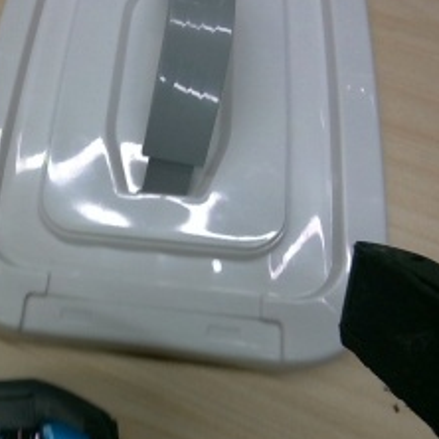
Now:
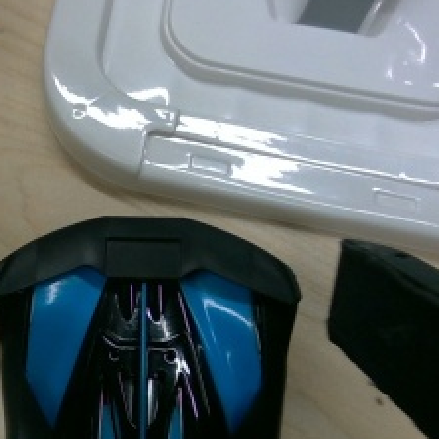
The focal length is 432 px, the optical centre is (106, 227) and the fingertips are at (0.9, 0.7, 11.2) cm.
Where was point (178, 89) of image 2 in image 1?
[54, 253]
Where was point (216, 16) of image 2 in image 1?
[79, 193]
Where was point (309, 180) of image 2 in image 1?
[157, 322]
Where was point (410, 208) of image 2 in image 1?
[236, 337]
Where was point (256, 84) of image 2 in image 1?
[112, 243]
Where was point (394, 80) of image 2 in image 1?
[218, 231]
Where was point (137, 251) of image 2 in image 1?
[1, 408]
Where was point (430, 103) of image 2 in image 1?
[246, 249]
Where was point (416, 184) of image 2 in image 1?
[238, 318]
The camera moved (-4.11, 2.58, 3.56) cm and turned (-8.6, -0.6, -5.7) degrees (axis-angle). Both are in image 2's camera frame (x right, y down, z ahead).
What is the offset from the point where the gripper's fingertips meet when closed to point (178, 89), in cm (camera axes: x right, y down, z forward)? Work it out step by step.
Match in image 1: (54, 253)
Lens distortion: small
With the camera's turn undone = (54, 253) rotated by (8.6, 0.6, 5.7) degrees = (59, 183)
Shift in x = 59 − 178 = -119 px
Pixels from centre = 59 − 106 = -47 px
Depth = (focal length × move right − pixels from centre × move ahead) / shift = (432 × (-4.11) − (-47) × 3.56) / (-119) = (-1775.52 − (-167.32)) / (-119) = -1608.2 / (-119) = 13.5 cm
Right of the camera = (x − centre x) × depth / focal length = (178 − 106) × 13.5 / 432 = 2.2 cm
Down from the camera = (y − centre y) × depth / focal length = (89 − 227) × 13.5 / 432 = -4.3 cm
From the fingertips = (right, down, depth) − fingertips = (2.2, -4.3, 13.5) − (0.9, 0.7, 11.2) = (1.3, -5.0, 2.3) cm
Would the fingertips close on that exact spot? no
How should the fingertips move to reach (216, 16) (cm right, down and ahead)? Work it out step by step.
Match in image 1: (79, 193)
Lens distortion: small
With the camera's turn undone = (79, 193) rotated by (8.6, 0.6, 5.7) degrees = (90, 124)
Shift in x = 90 − 216 = -126 px
Pixels from centre = 90 − 106 = -16 px
Depth = (focal length × move right − pixels from centre × move ahead) / shift = (432 × (-4.11) − (-16) × 3.56) / (-126) = (-1775.52 − (-56.96)) / (-126) = -1718.56 / (-126) = 13.6 cm
Right of the camera = (x − centre x) × depth / focal length = (216 − 106) × 13.6 / 432 = 3.5 cm
Down from the camera = (y − centre y) × depth / focal length = (16 − 227) × 13.6 / 432 = -6.6 cm
From the fingertips = (right, down, depth) − fingertips = (3.5, -6.6, 13.6) − (0.9, 0.7, 11.2) = (2.6, -7.3, 2.4) cm
Would the fingertips close on that exact spot? no
